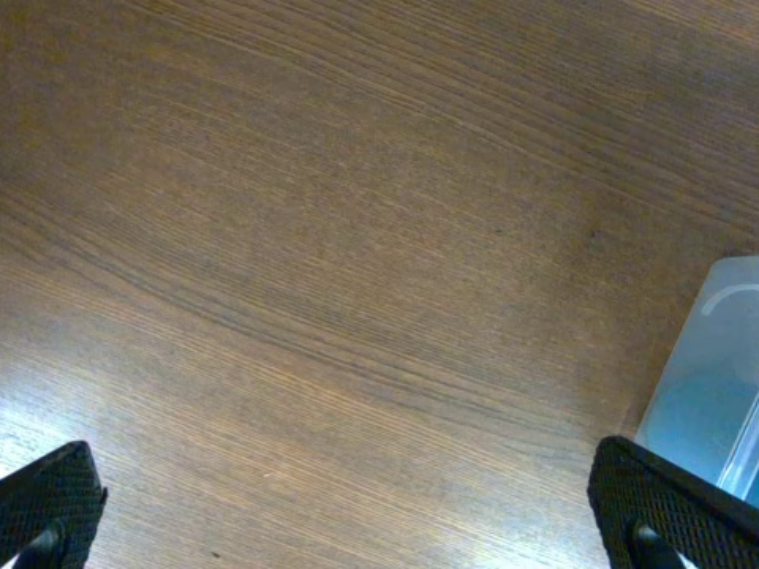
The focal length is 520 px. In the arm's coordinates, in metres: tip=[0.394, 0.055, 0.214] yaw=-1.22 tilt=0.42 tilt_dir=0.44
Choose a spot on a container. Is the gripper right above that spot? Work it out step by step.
Container: at (748, 421)
Spot straight below the gripper: (362, 326)
Error right in the picture ≈ 0.161 m
Error up in the picture ≈ -0.026 m
Picture right, in the arm's axes = (cos(yaw), sin(yaw)) = (cos(-1.22), sin(-1.22)) = (0.344, -0.939)
Picture up, in the arm's axes = (-sin(yaw), cos(yaw)) = (0.939, 0.344)
Move = error right * picture right + error up * picture up = 0.161 * (0.344, -0.939) + (-0.026) * (0.939, 0.344) = (0.031, -0.160) m
New position = tip + move = (0.394, 0.055) + (0.031, -0.160) = (0.425, -0.105) m
Distance to move = sqrt(0.031^2 + (-0.160)^2) = 0.163 m
Lined up (within 0.02 m)? 0.163 >= 0.02, so no
